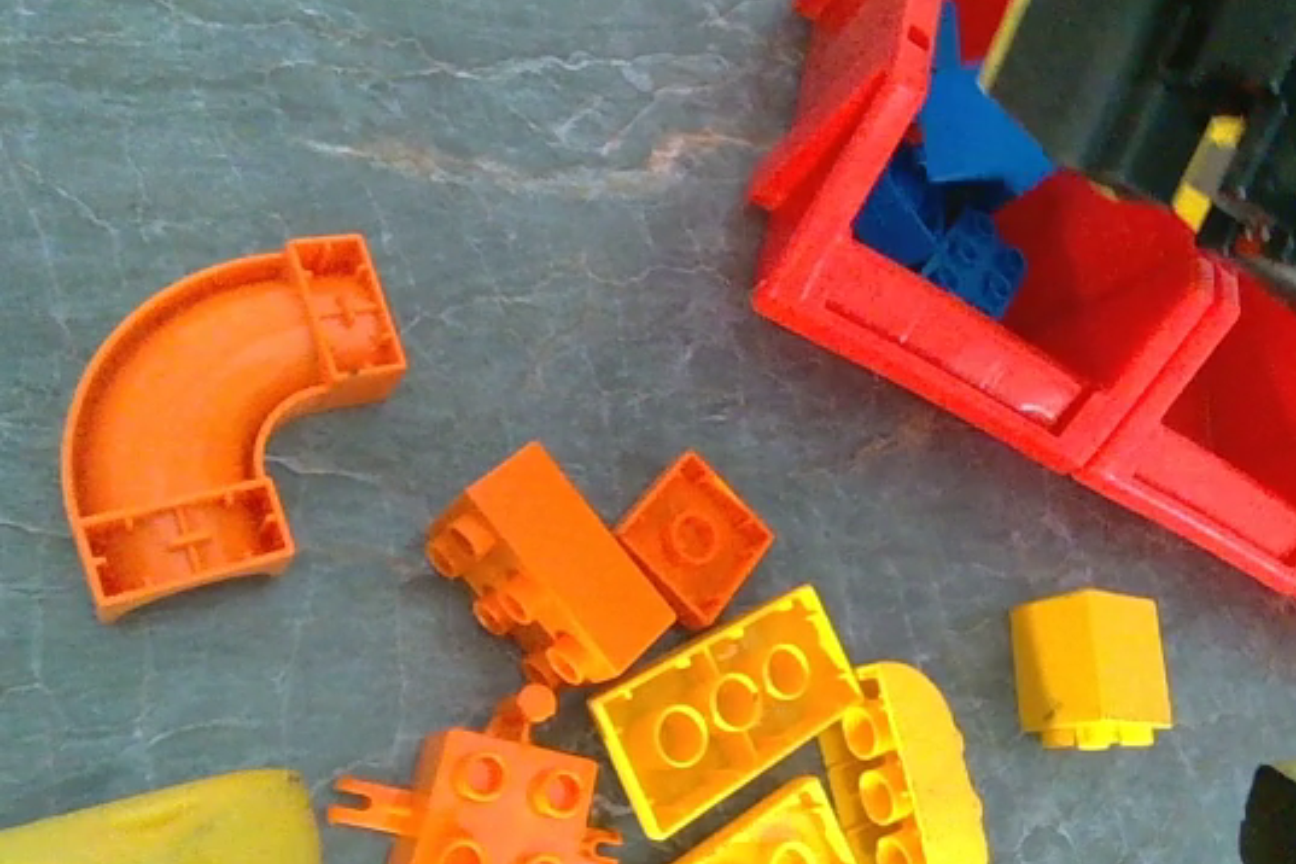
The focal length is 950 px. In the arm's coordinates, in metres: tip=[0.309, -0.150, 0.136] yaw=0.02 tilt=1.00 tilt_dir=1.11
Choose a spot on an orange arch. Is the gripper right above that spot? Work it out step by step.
Orange arch: pixel (179, 401)
Where the gripper would land: (445, 836)
Error right in the picture ≈ -0.057 m
Error up in the picture ≈ 0.077 m
Picture right, in the arm's axes = (cos(yaw), sin(yaw)) = (cos(0.02), sin(0.02)) = (1.000, 0.020)
Picture up, in the arm's axes = (-sin(yaw), cos(yaw)) = (-0.020, 1.000)
Move = error right × picture right + error up × picture up = -0.057 × (1.000, 0.020) + 0.077 × (-0.020, 1.000) = (-0.059, 0.076) m
Target = tip + move = (0.309, -0.150) + (-0.059, 0.076) = (0.250, -0.074) m
Distance to move = √((-0.059)² + 0.076²) = 0.096 m
Lined up (within 0.02 m)? 0.096 ≥ 0.02, so no
